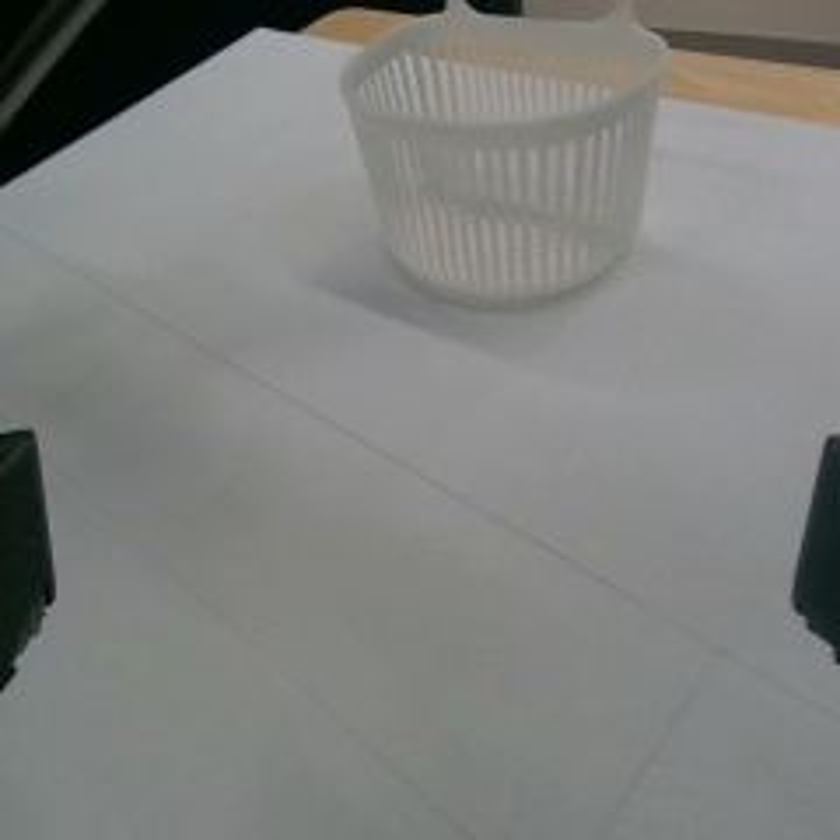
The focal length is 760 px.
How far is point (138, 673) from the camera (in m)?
0.273
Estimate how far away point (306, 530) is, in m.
0.299
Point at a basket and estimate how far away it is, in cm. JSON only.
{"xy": [502, 103], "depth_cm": 38.0}
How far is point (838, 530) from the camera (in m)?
0.084
